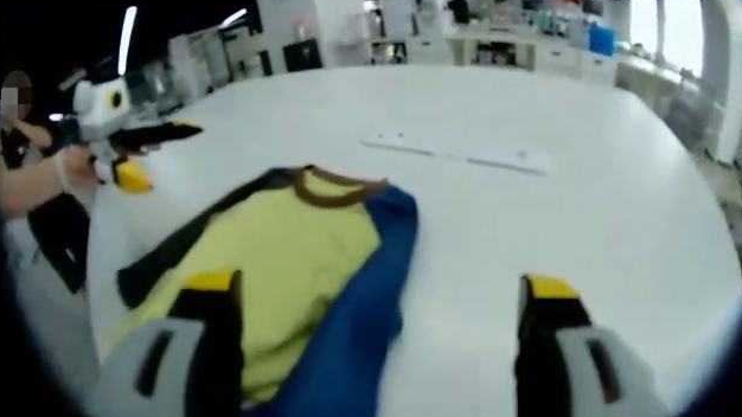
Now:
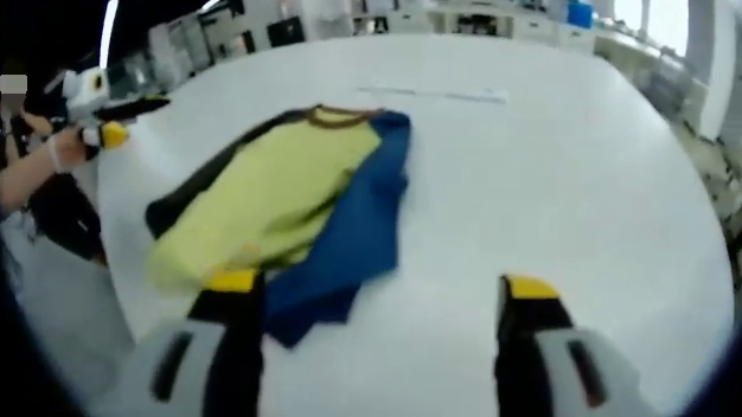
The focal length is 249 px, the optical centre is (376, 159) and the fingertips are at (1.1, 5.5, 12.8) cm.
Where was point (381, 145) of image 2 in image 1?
[379, 245]
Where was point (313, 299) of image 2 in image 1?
out of view
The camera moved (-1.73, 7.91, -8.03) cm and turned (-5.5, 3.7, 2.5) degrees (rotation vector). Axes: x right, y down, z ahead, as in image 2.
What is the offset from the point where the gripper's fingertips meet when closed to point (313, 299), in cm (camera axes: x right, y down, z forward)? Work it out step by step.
Same point in image 1: out of view, so can't triangulate
Depth by eye ~ 14.5 cm
Right of the camera ~ -4.2 cm
Down from the camera ~ 9.4 cm
Offset = (right, down, depth) - fingertips = (-4.2, 9.4, 14.5) - (1.1, 5.5, 12.8) = (-5.3, 3.9, 1.7) cm
Would closing now pinch that exact spot? no
